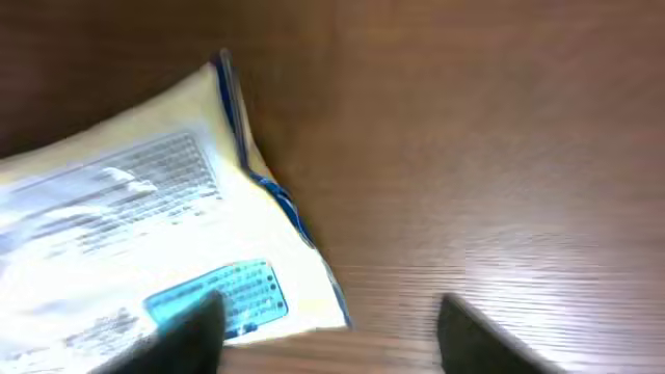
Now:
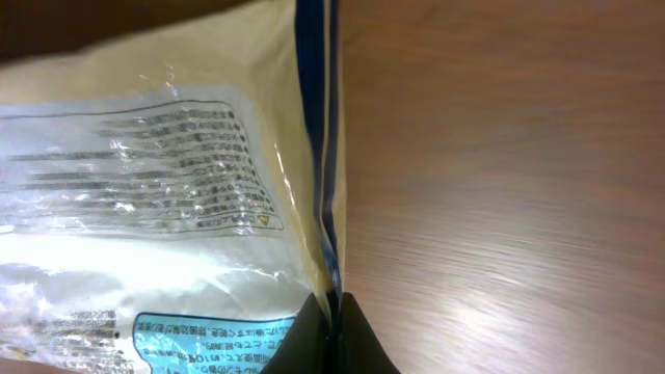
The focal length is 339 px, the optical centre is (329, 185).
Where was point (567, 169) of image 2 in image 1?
[584, 106]
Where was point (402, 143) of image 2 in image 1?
[412, 105]
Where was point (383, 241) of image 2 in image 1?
[408, 210]
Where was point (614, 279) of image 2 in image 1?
[656, 216]
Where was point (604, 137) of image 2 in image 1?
[616, 66]
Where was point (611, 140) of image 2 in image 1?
[625, 68]
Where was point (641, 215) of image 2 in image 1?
out of view
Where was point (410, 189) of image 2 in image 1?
[427, 151]
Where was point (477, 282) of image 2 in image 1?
[511, 239]
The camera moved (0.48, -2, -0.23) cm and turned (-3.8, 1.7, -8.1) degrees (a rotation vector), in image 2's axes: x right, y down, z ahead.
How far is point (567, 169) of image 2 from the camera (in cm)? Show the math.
In image 1: (584, 106)
Lens distortion: small
With the camera's turn undone = (584, 106) rotated by (3.8, -1.7, 8.1) degrees = (582, 120)
Parallax in y = 120 - 169 = -49 px
Pixels from centre = 120 - 185 = -65 px
Depth = (focal length * move down - pixels from centre * move ahead) / parallax = (339 * (-2) - (-65) * (-0.23)) / (-49) = (-678 - 14.95) / (-49) = -692.95 / (-49) = 14.1 cm
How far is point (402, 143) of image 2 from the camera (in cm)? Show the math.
In image 1: (412, 105)
Lens distortion: small
With the camera's turn undone = (412, 105) rotated by (3.8, -1.7, 8.1) degrees = (415, 94)
Parallax in y = 94 - 143 = -49 px
Pixels from centre = 94 - 185 = -91 px
Depth = (focal length * move down - pixels from centre * move ahead) / parallax = (339 * (-2) - (-91) * (-0.23)) / (-49) = (-678 - 20.93) / (-49) = -698.93 / (-49) = 14.3 cm
